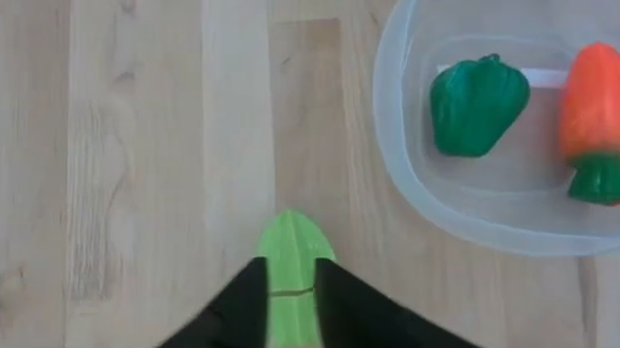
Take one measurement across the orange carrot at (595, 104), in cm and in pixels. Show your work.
Actual span ~ 9.1 cm
Endpoints: (595, 44), (595, 202)
Span in the image = 202 - 44 = 158 px
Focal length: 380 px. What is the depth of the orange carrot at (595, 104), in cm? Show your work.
Distance from the camera = focal length * actual span / span in the image = 380 * 9.1 / 158 = 21.9 cm
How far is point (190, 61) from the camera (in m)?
0.260
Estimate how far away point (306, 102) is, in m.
0.253
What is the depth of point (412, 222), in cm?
24.2
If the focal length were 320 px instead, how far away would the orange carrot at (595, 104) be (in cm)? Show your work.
Distance from the camera = focal length * actual span / span in the image = 320 * 9.1 / 158 = 18.4 cm
